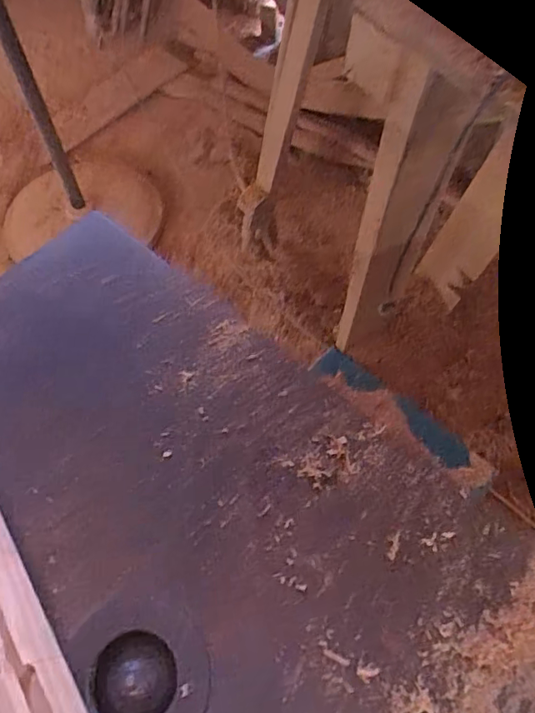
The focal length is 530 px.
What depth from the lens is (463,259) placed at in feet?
3.96

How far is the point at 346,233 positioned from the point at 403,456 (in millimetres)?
1157

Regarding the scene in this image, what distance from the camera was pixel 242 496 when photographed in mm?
373

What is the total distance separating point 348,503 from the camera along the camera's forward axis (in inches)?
14.62

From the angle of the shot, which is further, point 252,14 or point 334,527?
point 252,14

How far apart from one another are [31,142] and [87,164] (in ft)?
0.62

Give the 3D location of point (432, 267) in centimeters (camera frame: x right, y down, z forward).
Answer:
(38.8, -20.8, 124.4)

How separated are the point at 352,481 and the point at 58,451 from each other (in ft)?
0.71

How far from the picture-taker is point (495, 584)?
0.34m

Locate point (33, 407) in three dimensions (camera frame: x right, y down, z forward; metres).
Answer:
(-0.179, 0.039, 0.406)

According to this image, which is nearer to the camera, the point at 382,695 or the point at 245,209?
the point at 382,695

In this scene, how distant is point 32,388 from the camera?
1.355ft

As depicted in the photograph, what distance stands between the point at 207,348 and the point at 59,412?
12.4 cm

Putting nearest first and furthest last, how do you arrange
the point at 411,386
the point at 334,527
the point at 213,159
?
the point at 334,527 < the point at 411,386 < the point at 213,159

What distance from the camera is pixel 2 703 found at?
0.26m

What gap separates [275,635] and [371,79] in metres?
0.65

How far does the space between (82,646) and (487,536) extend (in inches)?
10.66

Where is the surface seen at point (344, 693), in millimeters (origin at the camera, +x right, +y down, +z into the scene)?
(46, 201, 316)

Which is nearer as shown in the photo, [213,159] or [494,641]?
[494,641]

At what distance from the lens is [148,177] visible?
63.50 inches

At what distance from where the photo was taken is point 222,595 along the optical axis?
34.2cm

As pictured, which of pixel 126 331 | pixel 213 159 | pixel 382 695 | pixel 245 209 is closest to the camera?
pixel 382 695

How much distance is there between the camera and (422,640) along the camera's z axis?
32.9 cm
